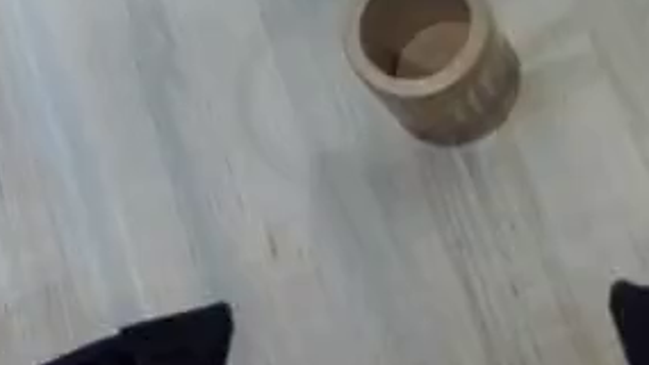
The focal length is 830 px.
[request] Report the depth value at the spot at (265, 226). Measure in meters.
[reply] It's 0.384 m away.
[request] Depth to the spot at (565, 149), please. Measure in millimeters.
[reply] Its depth is about 347 mm.
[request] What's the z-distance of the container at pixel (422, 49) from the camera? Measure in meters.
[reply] Close to 0.360 m.
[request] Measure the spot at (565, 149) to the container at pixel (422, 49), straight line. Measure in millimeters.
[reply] I'd say 75 mm.
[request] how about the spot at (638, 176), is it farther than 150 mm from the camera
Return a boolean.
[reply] True
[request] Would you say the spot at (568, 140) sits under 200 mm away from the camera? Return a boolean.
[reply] False
